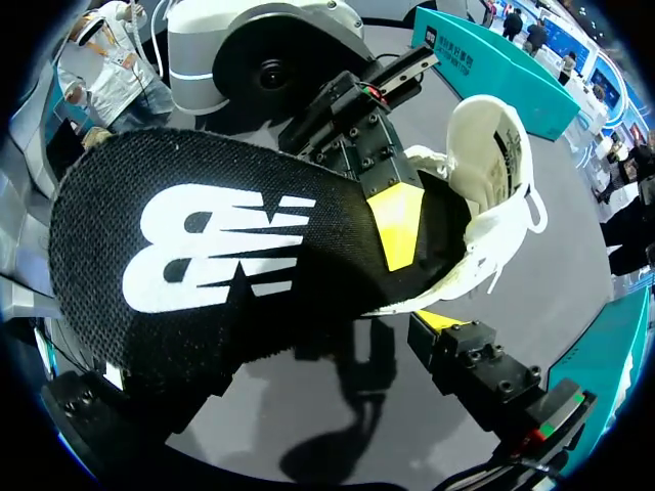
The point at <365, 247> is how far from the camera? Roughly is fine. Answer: 9 centimeters
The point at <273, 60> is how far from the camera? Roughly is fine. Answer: 8 centimeters
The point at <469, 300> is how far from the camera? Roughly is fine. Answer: 18 centimeters
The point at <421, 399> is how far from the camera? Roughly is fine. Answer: 15 centimeters
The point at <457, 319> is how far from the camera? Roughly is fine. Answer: 18 centimeters
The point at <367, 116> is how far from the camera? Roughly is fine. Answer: 10 centimeters
